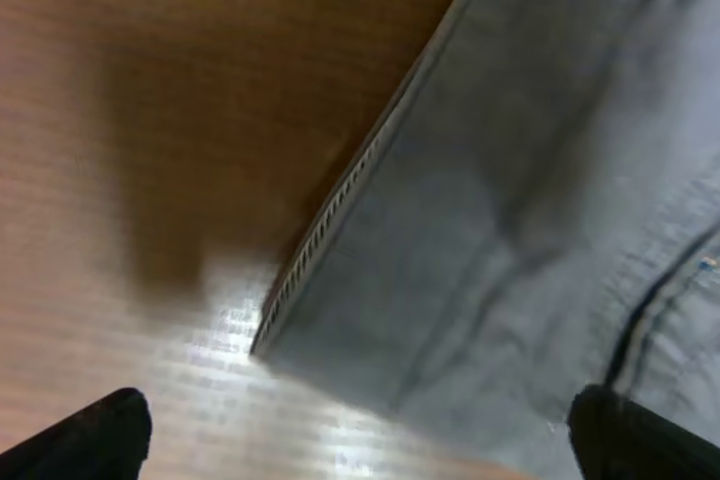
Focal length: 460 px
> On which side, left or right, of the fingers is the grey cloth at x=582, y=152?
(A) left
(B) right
(B)
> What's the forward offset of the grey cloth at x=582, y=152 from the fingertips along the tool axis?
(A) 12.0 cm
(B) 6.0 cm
(B)
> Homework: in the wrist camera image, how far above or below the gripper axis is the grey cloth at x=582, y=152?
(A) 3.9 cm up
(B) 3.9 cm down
(A)
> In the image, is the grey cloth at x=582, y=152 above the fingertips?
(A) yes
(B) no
(A)
